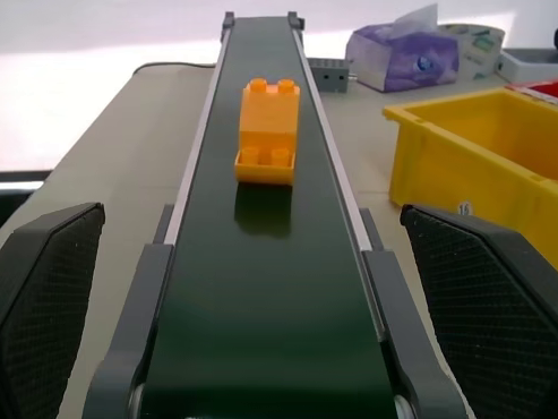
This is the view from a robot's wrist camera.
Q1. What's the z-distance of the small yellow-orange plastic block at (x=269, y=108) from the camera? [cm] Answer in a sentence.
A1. Along the camera's viewing axis, the small yellow-orange plastic block at (x=269, y=108) is 19.6 cm out.

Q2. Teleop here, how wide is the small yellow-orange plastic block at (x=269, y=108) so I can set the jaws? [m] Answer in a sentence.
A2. For the small yellow-orange plastic block at (x=269, y=108), the width is 0.025 m.

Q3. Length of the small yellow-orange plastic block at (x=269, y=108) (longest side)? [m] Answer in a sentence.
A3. Measured along its longest side, the small yellow-orange plastic block at (x=269, y=108) is about 0.045 m.

